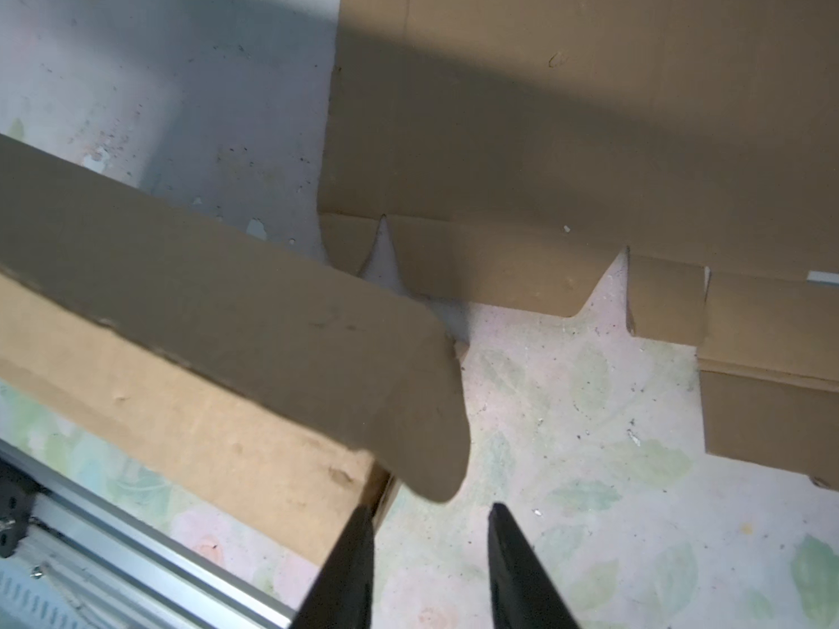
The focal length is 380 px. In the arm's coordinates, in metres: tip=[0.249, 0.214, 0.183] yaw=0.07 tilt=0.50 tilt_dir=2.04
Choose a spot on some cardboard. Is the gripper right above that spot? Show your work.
Cardboard: at (702, 111)
Spot straight below the gripper: (433, 492)
Offset right in the picture ≈ 0.138 m
Offset up in the picture ≈ 0.158 m
Picture right, in the arm's axes = (cos(yaw), sin(yaw)) = (cos(0.07), sin(0.07)) = (0.998, 0.070)
Picture up, in the arm's axes = (-sin(yaw), cos(yaw)) = (-0.070, 0.998)
Move = offset right * picture right + offset up * picture up = 0.138 * (0.998, 0.070) + 0.158 * (-0.070, 0.998) = (0.127, 0.167) m
Target = tip + move = (0.249, 0.214) + (0.127, 0.167) = (0.376, 0.381) m
Length of the move = sqrt(0.127^2 + 0.167^2) = 0.210 m
Lined up (within 0.02 m)? 0.210 >= 0.02, so no
